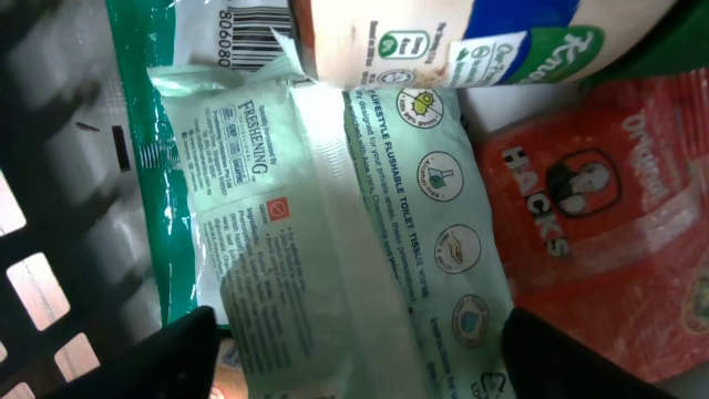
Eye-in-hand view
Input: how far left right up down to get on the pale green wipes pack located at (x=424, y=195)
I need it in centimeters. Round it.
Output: right: 2, then up: 3
